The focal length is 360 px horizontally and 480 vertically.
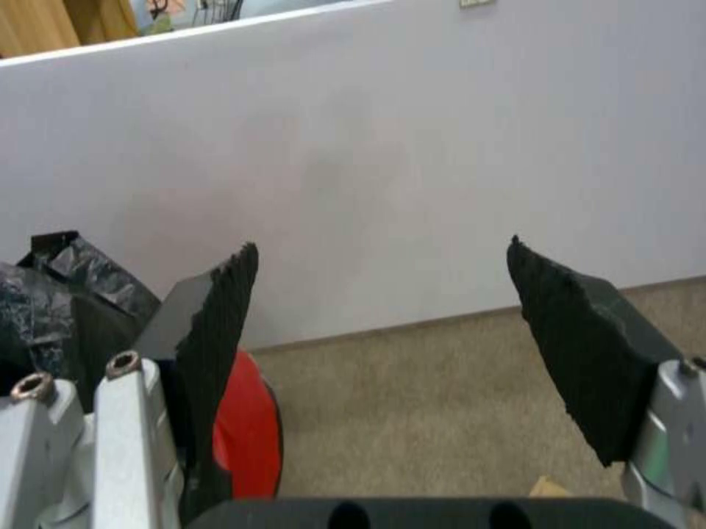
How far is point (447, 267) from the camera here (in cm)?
60.2

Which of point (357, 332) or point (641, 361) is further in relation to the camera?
point (357, 332)

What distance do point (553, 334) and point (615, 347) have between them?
2.2 cm

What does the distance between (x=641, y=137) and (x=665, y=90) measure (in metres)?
0.051

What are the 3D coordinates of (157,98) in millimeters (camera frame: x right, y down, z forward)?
(-245, -157, 445)

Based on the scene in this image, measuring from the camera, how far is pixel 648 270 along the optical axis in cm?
65.1

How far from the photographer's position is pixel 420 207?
0.544m

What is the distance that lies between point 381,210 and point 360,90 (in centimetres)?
13.9

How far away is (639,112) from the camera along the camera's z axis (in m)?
0.504

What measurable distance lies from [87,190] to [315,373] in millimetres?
400

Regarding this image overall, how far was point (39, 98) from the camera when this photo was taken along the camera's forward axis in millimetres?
436

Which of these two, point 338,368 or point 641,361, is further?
point 338,368

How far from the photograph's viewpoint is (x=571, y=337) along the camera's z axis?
0.097 meters

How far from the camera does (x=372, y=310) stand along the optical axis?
0.632 metres

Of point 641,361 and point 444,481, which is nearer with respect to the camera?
point 641,361

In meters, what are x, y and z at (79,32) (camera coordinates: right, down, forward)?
(-1.398, -0.895, 1.812)

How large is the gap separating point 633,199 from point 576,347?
2.050 ft

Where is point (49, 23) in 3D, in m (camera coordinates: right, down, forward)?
(-1.412, -0.848, 1.659)

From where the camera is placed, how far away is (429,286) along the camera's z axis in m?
0.618

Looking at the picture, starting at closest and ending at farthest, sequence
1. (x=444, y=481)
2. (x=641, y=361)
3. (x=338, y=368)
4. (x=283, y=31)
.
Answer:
1. (x=641, y=361)
2. (x=283, y=31)
3. (x=444, y=481)
4. (x=338, y=368)

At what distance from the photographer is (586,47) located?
456 mm

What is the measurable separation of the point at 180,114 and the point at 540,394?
0.620m

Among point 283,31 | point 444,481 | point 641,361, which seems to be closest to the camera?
point 641,361
